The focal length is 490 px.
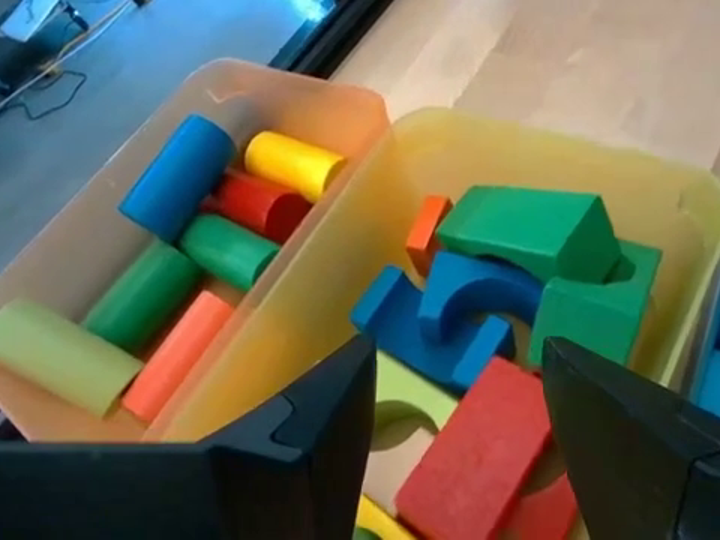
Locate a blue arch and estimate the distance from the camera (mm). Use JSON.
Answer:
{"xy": [443, 306], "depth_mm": 182}

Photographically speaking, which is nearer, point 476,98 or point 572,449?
point 572,449

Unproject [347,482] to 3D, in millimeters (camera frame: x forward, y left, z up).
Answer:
(80, 2, -35)

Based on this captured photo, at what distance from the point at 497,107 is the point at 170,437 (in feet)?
0.770

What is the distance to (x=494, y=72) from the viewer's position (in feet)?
0.956

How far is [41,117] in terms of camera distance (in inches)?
91.84

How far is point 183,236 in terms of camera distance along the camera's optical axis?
0.855 feet

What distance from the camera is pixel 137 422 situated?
0.718ft

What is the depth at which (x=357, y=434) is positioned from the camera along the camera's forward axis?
0.281 ft

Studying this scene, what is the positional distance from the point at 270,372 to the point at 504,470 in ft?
0.301

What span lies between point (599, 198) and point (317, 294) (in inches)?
4.31

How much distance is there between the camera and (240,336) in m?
0.173

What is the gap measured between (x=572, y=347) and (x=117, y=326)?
22.1 cm

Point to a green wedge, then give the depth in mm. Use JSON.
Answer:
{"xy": [528, 225], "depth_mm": 167}

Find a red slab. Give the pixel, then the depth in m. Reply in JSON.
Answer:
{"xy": [474, 449], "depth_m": 0.150}

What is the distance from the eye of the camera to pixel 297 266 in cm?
18.1

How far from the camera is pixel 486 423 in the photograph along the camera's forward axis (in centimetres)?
15.2

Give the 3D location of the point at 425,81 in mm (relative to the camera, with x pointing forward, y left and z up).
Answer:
(308, -42, 120)

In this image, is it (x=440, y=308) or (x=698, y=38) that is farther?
(x=698, y=38)

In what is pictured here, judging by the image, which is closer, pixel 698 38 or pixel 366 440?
pixel 366 440
